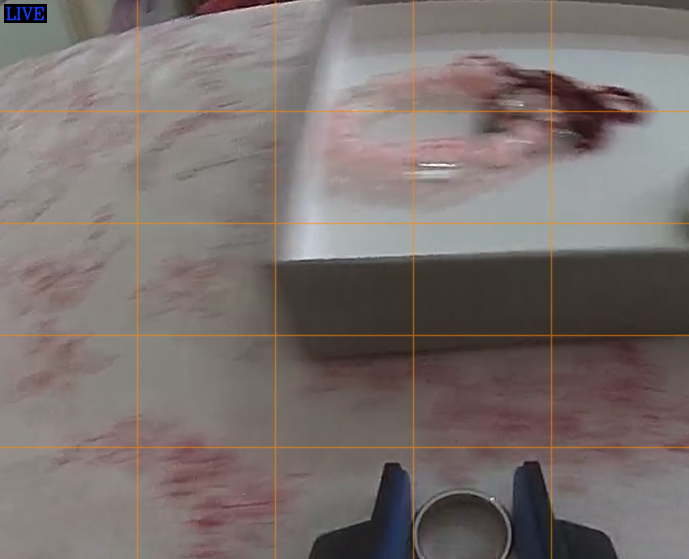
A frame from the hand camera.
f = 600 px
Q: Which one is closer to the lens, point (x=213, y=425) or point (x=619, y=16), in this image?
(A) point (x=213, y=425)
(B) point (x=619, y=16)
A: A
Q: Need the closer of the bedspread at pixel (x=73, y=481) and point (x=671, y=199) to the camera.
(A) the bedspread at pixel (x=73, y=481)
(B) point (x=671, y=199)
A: A
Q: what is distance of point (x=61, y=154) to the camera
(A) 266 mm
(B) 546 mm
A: A
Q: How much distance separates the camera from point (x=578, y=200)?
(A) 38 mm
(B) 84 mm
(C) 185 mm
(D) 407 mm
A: C
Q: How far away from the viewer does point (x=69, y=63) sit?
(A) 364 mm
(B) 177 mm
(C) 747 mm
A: A
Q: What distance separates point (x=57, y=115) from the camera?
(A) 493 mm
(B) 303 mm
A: B
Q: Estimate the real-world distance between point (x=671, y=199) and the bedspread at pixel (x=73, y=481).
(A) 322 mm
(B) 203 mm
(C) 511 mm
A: B
